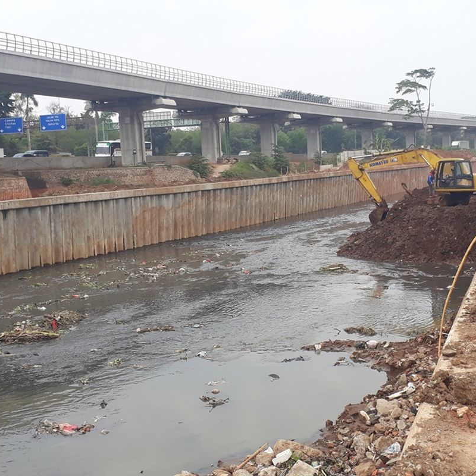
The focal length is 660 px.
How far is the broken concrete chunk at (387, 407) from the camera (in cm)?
860.2
